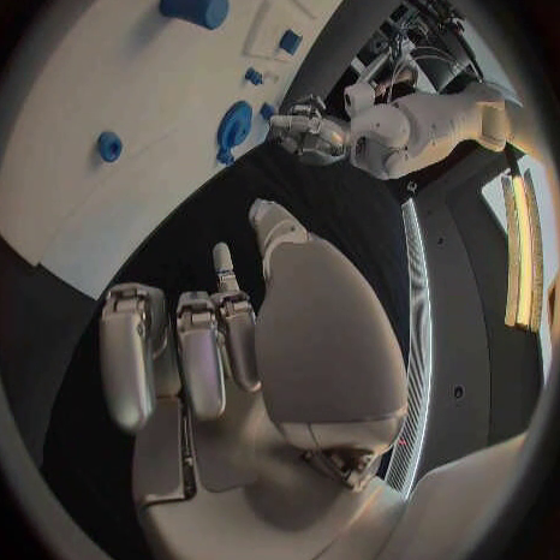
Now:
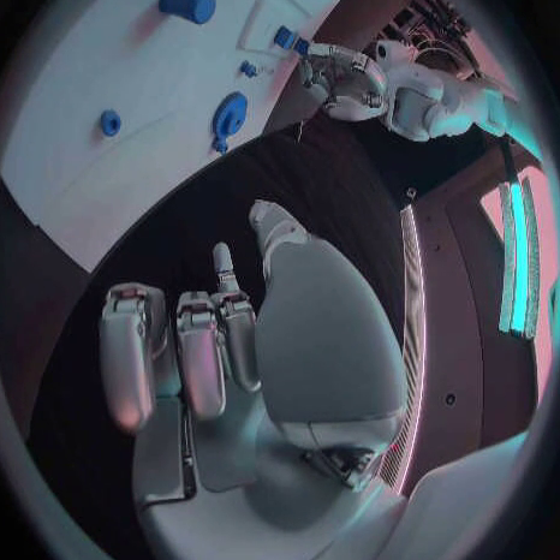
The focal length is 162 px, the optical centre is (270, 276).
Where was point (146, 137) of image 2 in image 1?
[149, 157]
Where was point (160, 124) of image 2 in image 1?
[164, 141]
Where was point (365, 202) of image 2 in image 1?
[367, 200]
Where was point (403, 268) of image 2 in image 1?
[406, 264]
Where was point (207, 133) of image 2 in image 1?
[212, 146]
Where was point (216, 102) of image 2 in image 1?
[221, 113]
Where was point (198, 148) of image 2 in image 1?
[204, 161]
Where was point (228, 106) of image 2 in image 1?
[234, 116]
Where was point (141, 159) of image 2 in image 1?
[145, 179]
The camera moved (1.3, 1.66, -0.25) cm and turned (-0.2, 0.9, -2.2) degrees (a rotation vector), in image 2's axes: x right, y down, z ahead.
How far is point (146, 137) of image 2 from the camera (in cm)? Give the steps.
Match in image 1: (149, 157)
Lens distortion: too large to triangulate
Depth by eye ≈ 10.3 cm
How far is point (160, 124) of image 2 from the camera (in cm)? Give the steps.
Match in image 1: (164, 141)
Lens distortion: too large to triangulate
Depth by eye ≈ 10.8 cm
